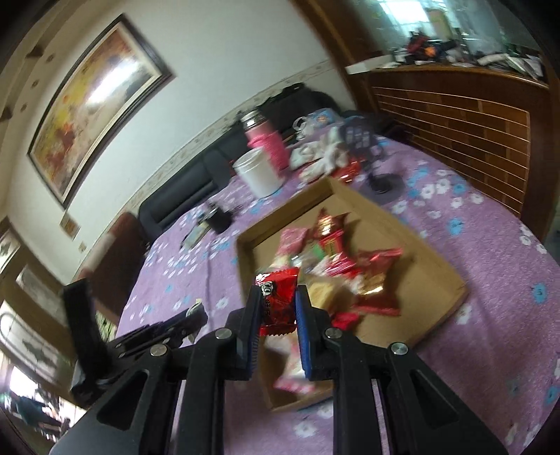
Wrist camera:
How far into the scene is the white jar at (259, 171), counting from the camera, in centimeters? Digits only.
48.7
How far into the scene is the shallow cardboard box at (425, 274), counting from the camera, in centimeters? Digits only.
19.3
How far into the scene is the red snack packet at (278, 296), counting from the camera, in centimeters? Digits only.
11.4
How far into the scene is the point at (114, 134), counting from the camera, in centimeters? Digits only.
134.2
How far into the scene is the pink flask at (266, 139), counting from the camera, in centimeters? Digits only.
53.7
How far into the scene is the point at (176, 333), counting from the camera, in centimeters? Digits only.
17.9
